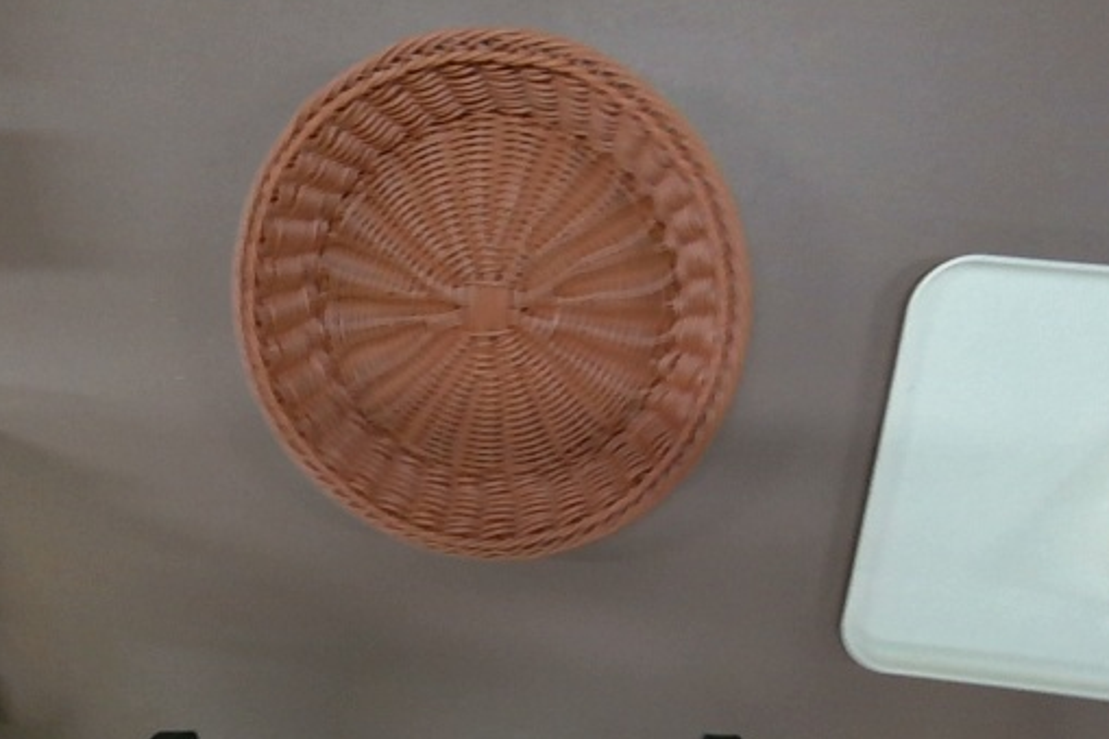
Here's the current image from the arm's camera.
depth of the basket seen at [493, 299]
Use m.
0.511 metres
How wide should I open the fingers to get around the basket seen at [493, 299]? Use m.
0.289 metres
